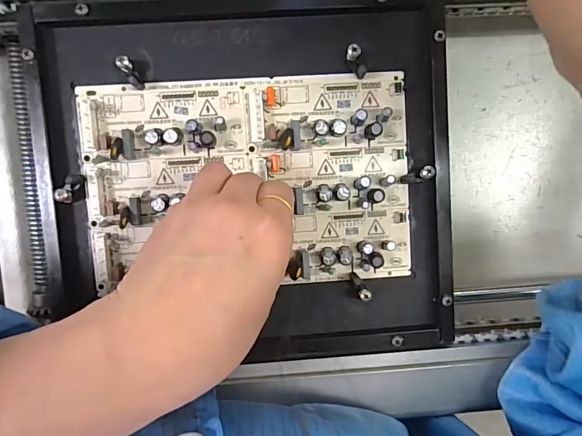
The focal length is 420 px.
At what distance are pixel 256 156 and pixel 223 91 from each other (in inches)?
1.82

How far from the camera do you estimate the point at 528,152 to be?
38.5 centimetres

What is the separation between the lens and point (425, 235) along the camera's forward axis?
286 mm

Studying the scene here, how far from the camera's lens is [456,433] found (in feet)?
0.887

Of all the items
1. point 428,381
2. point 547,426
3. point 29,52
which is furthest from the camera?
point 428,381

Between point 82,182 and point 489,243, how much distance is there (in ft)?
1.125

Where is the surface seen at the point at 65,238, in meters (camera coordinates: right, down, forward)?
(-0.145, 0.013, 0.278)

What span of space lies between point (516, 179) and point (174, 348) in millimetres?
347

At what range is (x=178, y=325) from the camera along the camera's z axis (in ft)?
0.584

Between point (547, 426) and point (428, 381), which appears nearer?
point (547, 426)

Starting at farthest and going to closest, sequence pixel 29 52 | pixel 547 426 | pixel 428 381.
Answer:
pixel 428 381
pixel 29 52
pixel 547 426

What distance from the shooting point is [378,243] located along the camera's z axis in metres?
0.284

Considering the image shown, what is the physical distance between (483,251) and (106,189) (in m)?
0.325

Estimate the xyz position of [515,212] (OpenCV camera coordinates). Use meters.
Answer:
(0.213, -0.005, 0.389)

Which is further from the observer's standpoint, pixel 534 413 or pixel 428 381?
pixel 428 381

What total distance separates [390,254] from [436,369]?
0.304 ft

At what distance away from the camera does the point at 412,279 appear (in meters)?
0.288

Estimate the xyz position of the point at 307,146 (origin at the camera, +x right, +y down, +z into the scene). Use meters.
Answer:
(0.011, -0.047, 0.279)

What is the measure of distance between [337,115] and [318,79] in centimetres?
2.6

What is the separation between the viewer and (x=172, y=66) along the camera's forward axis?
27.5cm

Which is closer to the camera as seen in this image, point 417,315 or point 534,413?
point 534,413

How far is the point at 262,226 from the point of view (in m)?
0.187

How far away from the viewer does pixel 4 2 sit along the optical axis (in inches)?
10.85
